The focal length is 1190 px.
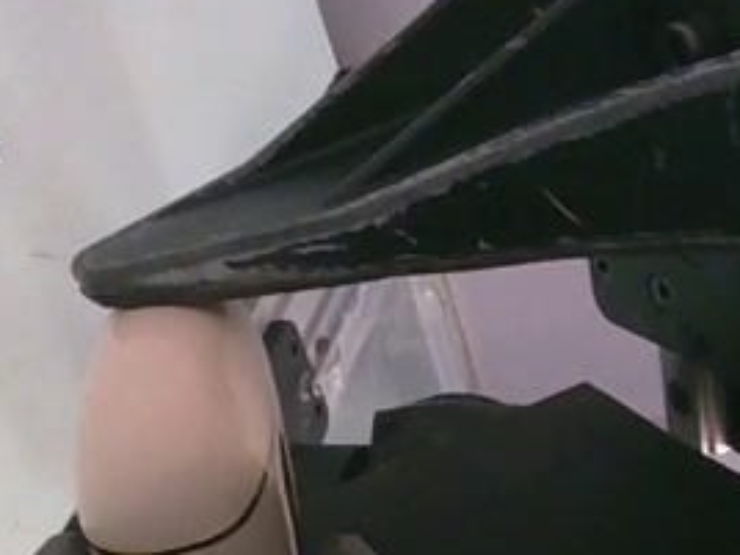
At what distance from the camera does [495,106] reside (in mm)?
152

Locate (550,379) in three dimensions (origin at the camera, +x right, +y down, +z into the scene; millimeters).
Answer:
(122, 72, 840)

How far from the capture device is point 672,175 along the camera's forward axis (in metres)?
0.122

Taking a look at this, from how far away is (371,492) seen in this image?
18.1cm

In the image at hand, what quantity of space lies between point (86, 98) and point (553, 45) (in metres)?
0.325

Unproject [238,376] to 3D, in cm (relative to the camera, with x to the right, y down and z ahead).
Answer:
(-1.5, 1.1, 13.5)

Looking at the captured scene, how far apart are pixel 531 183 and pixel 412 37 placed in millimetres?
50

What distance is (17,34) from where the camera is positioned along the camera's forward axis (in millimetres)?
412

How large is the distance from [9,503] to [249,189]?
0.869ft

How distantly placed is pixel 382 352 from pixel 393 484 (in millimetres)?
525

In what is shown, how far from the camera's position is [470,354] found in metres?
0.844

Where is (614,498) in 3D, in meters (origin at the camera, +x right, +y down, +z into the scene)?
(0.034, 0.031, 0.169)

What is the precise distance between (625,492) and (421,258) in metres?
0.057

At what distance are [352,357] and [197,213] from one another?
50.7 cm

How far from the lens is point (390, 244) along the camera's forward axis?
136 millimetres

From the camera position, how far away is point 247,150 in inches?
22.31

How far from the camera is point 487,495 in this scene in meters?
0.175

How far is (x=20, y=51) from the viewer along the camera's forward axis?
1.356 feet
